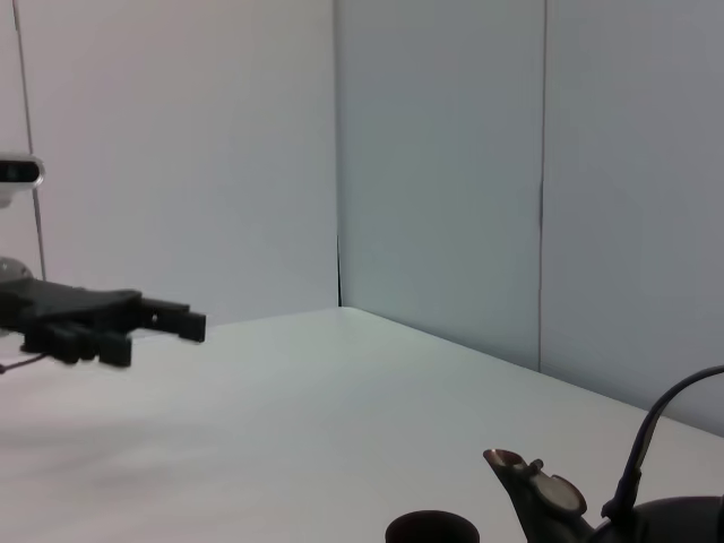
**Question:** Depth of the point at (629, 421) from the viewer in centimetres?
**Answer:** roughly 59.6 centimetres

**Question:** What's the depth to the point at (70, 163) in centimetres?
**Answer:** roughly 79.8 centimetres

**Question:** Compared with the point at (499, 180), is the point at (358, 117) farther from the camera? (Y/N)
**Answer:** Y

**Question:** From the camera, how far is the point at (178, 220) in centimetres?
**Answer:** roughly 87.7 centimetres

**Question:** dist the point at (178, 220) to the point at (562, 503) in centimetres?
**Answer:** roughly 68.6 centimetres

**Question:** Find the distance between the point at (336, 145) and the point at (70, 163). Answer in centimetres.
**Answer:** roughly 35.6 centimetres

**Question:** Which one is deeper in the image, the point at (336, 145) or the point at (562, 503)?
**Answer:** the point at (336, 145)

